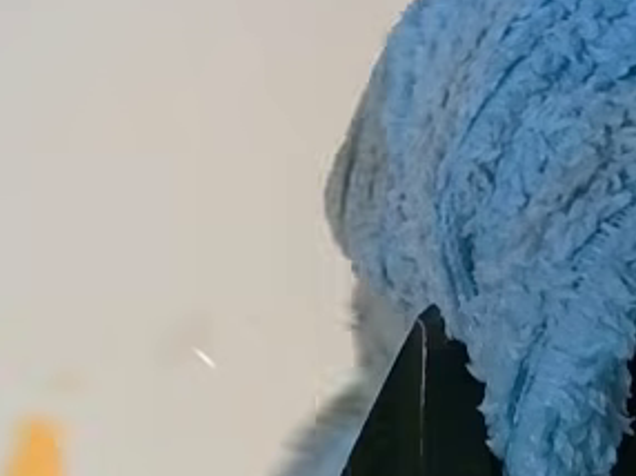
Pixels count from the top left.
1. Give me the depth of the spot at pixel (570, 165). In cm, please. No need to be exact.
I'd estimate 9 centimetres.
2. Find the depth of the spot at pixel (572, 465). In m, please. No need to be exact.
0.08 metres, roughly.
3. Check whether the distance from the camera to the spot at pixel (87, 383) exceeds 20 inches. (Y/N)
N.
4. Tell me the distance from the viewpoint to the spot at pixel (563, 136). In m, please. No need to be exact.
0.09 metres, roughly.
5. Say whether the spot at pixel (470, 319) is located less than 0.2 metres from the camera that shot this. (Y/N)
Y.
